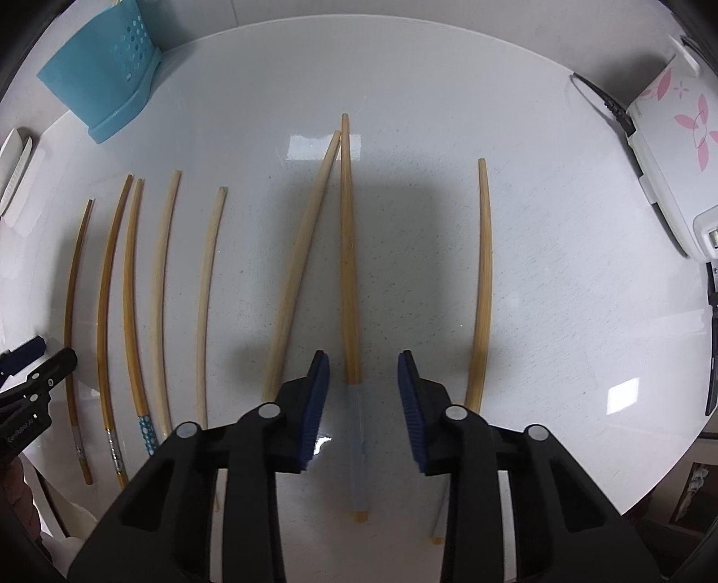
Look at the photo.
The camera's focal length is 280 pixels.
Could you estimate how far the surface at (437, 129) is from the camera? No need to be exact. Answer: 16 centimetres
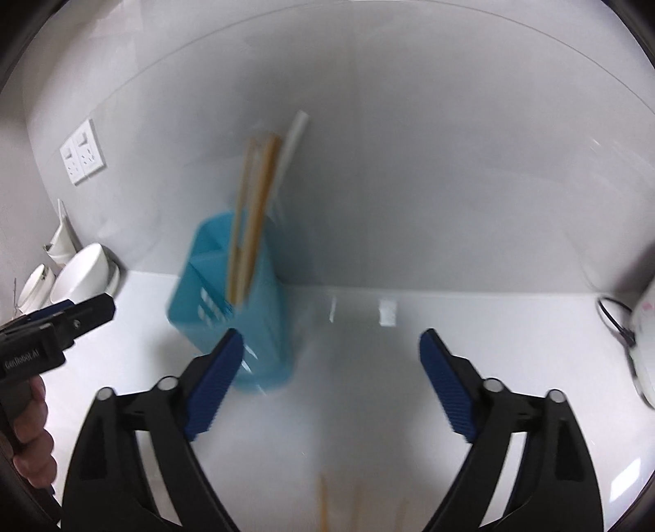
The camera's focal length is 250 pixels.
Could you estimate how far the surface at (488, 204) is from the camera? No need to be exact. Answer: 22 centimetres
